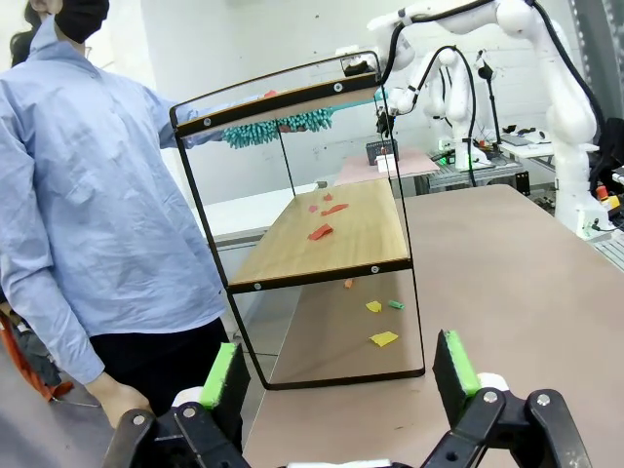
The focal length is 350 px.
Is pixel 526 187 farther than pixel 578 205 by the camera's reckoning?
Yes

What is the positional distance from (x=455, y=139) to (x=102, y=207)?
1.94 metres

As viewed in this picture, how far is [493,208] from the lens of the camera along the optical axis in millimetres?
855

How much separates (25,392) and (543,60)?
369.8 centimetres

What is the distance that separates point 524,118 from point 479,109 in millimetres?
1315

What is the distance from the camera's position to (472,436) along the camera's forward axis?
0.07 m

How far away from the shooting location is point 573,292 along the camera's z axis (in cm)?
44.8

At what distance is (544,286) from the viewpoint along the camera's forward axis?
19.27 inches

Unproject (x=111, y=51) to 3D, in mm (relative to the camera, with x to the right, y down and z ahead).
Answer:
(-1230, -1153, 1695)

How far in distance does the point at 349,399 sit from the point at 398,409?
0.06 metres

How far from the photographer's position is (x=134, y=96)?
2.050 ft

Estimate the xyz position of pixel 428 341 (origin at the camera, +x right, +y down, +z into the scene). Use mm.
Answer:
(160, 141, 455)

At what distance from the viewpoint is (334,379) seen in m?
0.42

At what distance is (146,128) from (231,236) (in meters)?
0.65

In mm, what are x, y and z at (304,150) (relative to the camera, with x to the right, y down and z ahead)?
(-81, -931, 3623)

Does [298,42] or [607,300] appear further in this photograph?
[298,42]

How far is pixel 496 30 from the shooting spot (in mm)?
2898

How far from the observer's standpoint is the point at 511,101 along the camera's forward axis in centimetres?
317.2

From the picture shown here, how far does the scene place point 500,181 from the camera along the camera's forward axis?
191.8 cm

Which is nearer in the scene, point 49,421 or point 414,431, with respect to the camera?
point 414,431

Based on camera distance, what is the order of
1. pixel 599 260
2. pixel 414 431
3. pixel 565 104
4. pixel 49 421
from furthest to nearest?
pixel 49 421 → pixel 565 104 → pixel 599 260 → pixel 414 431

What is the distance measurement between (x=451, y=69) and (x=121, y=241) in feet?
6.20

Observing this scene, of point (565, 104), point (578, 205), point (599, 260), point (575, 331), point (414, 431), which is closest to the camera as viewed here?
point (414, 431)
